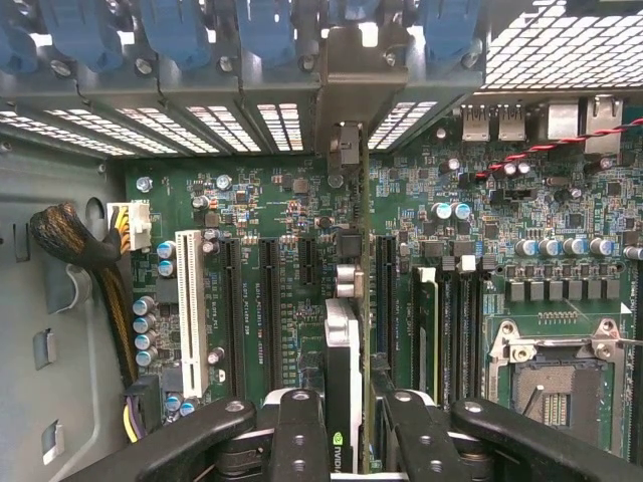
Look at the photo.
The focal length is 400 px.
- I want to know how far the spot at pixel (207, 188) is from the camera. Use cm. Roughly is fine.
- In camera coordinates, the spot at pixel (207, 188) has a depth of 21 cm.
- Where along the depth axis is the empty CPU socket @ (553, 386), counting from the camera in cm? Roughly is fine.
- The empty CPU socket @ (553, 386) appears at a camera distance of 22 cm.
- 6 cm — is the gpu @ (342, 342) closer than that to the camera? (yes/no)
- no
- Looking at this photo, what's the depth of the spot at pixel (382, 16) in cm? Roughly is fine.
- The depth of the spot at pixel (382, 16) is 9 cm.
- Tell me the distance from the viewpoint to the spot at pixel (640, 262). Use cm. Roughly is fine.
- Looking through the camera, the spot at pixel (640, 262) is about 21 cm away.
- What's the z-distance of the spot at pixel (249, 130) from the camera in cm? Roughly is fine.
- Measured from the camera, the spot at pixel (249, 130) is 15 cm away.
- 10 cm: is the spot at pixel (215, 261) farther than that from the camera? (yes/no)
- yes
